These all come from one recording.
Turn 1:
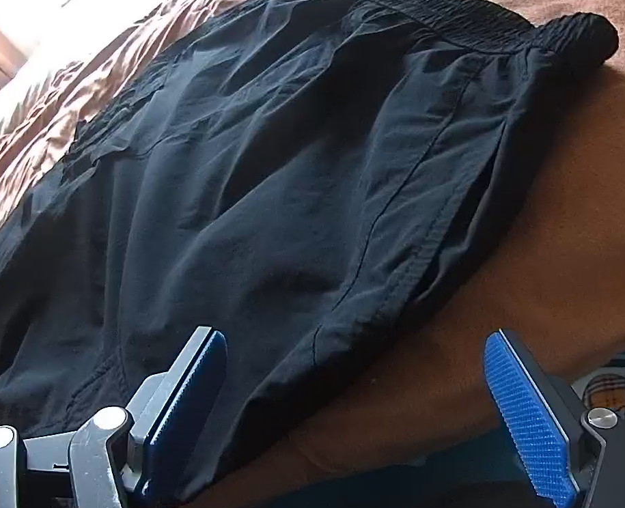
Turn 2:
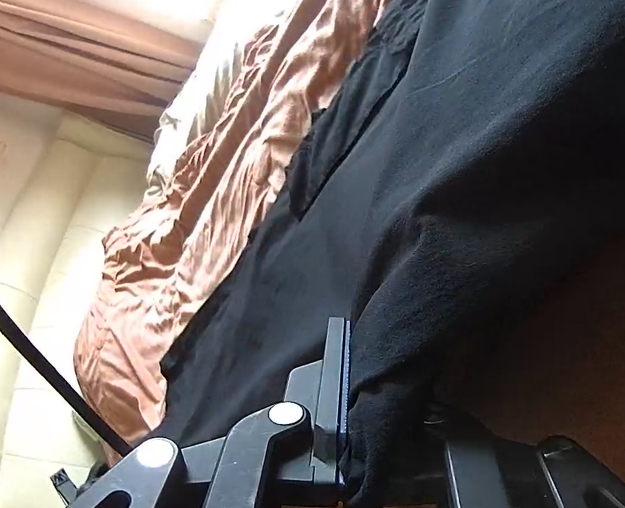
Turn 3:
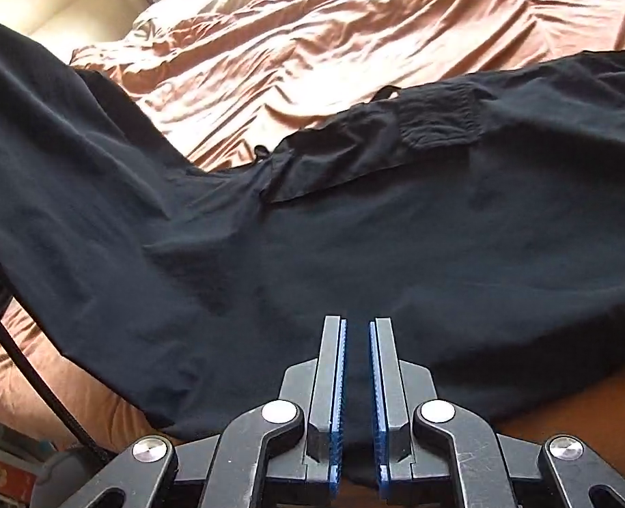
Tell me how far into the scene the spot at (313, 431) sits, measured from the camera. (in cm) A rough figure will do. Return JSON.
{"value_cm": 8}
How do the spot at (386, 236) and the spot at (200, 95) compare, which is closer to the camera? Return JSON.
{"value": "spot at (386, 236)"}
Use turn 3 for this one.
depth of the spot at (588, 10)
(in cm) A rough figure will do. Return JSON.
{"value_cm": 37}
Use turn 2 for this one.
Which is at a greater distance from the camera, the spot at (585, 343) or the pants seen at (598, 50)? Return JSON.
{"value": "spot at (585, 343)"}
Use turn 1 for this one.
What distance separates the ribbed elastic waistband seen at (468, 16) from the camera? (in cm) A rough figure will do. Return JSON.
{"value_cm": 19}
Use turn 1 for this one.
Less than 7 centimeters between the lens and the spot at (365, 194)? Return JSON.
{"value": false}
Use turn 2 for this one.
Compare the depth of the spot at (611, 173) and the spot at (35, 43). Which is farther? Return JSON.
{"value": "spot at (35, 43)"}
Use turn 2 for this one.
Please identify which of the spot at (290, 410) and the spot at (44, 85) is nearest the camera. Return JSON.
{"value": "spot at (290, 410)"}
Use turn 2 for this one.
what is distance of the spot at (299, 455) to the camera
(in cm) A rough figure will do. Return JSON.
{"value_cm": 8}
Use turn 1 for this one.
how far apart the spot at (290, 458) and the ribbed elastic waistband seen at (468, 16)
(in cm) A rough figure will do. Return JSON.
{"value_cm": 22}
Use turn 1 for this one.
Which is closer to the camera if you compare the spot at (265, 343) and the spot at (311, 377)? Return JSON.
{"value": "spot at (311, 377)"}
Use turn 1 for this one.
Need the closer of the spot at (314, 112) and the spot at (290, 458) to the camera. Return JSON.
{"value": "spot at (290, 458)"}
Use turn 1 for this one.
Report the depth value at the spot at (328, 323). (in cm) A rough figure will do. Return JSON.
{"value_cm": 14}
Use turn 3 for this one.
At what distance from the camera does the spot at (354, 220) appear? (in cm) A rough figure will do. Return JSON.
{"value_cm": 25}
